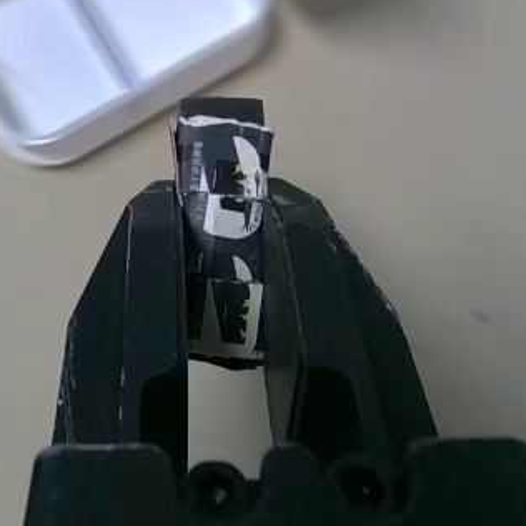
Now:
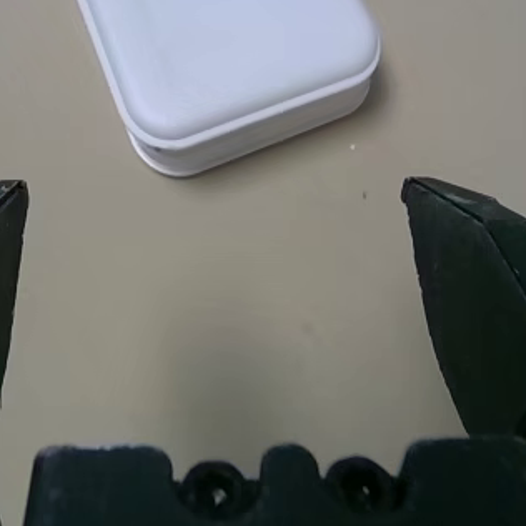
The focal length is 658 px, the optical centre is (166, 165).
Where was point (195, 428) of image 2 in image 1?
hidden
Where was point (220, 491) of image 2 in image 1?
on the gripper
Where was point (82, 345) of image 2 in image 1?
out of view
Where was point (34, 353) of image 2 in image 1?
out of view
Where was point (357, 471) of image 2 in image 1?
on the gripper
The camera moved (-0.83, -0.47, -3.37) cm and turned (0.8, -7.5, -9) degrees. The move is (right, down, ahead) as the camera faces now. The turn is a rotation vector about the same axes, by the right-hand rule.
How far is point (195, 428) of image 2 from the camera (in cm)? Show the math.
Match in image 1: hidden, so can't triangulate
Depth ~ 20.0 cm
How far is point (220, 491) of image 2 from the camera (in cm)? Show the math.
Match in image 1: it moves with the camera, so can't triangulate
Depth ~ 6.3 cm
